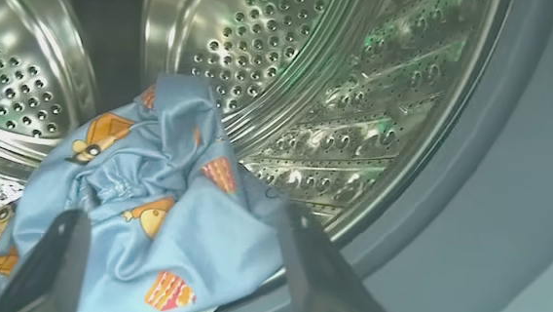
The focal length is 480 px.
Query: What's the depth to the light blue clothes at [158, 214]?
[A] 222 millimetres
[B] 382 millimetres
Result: A
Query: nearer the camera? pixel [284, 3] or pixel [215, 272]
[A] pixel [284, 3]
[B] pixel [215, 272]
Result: B
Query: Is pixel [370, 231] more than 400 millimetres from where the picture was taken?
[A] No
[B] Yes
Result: A
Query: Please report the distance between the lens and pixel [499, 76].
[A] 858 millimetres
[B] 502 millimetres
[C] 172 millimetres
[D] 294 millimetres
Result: C
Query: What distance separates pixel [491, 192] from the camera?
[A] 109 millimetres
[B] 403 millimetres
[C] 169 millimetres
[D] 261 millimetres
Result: C
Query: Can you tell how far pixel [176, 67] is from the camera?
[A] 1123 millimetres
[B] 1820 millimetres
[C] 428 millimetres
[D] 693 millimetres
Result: C
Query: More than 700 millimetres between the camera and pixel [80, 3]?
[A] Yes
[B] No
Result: B
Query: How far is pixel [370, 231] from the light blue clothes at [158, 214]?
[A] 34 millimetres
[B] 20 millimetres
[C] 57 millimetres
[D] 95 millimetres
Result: D
